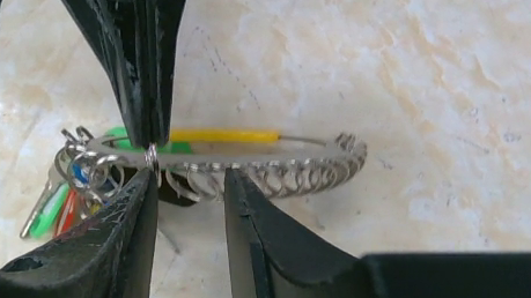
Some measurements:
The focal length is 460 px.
Compared with the jaws, the key at pixel column 54, row 171 is off to the left.
Measured along the approach axis, the fingertips are short of the key at pixel column 54, row 171 by two inches.
